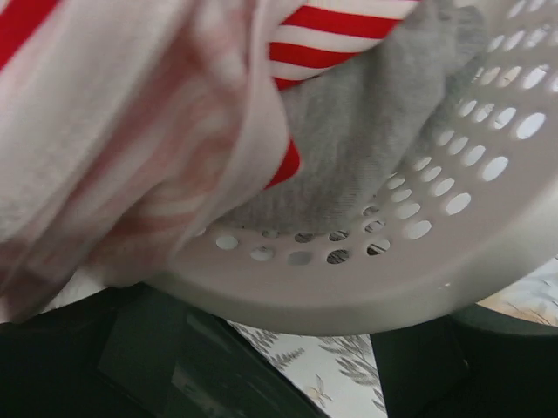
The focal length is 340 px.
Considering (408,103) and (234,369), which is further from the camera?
(234,369)

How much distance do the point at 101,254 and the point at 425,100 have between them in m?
0.11

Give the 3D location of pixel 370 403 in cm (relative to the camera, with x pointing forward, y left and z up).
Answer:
(19.3, -5.2, -10.9)

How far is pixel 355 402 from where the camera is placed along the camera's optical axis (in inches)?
7.71

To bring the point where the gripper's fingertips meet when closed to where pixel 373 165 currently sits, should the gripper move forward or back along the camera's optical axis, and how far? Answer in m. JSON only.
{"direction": "back", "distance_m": 0.030}

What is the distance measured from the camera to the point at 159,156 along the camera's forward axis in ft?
0.26

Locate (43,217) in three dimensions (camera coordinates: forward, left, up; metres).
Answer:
(0.071, 0.049, -0.001)

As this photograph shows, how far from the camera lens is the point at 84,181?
72 millimetres

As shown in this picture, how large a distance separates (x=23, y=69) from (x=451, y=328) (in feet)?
0.32

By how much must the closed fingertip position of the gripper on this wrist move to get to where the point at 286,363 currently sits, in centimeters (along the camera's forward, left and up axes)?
(5.1, -0.6, -7.0)

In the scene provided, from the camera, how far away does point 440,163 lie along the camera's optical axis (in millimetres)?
118

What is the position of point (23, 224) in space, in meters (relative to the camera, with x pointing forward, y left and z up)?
(0.070, 0.053, -0.002)

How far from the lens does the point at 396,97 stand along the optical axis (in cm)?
11.4

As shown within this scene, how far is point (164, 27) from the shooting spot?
6.3 cm

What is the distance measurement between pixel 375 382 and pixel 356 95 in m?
0.15

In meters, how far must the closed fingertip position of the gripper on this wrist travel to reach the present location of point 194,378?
0.13

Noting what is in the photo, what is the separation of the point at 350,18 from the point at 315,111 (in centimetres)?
3.1

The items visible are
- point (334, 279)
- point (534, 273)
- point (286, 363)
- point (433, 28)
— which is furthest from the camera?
point (286, 363)

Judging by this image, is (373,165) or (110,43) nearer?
(110,43)

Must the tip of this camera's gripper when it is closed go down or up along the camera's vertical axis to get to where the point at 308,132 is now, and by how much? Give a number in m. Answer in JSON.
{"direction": "up", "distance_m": 0.046}

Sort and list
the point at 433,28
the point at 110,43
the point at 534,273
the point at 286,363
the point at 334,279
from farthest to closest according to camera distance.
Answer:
the point at 286,363, the point at 534,273, the point at 433,28, the point at 334,279, the point at 110,43

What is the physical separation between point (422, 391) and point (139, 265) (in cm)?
7.9

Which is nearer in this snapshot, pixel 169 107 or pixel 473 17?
pixel 169 107

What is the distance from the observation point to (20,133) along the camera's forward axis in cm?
6.4

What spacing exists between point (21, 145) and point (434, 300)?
0.294ft

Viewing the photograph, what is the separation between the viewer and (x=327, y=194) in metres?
0.12

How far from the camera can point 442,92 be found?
0.12 meters
